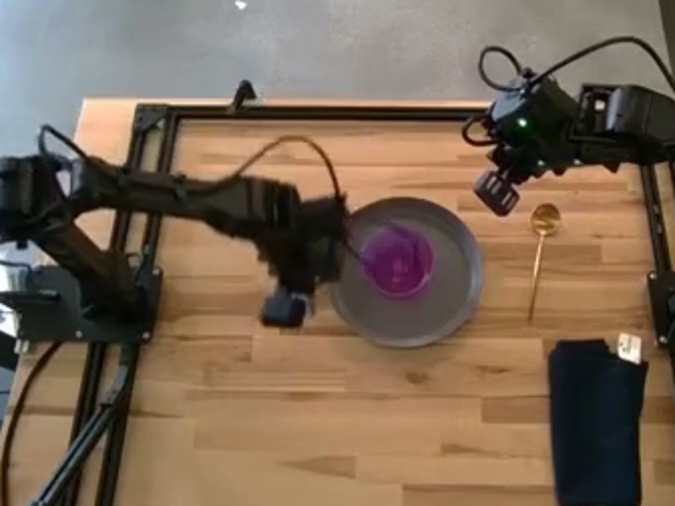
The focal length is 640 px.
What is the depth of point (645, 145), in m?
0.65
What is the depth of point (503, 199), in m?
0.79
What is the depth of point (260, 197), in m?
0.77
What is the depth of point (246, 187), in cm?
77.1
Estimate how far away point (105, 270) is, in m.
0.89
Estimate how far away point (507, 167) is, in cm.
81.5
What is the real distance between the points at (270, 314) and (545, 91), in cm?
47.3
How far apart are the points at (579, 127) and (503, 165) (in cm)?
14.6
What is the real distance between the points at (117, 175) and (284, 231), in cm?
20.2
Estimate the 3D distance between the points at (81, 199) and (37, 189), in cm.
6.0
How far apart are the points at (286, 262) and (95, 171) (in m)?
0.28
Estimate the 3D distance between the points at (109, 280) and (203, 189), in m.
0.26
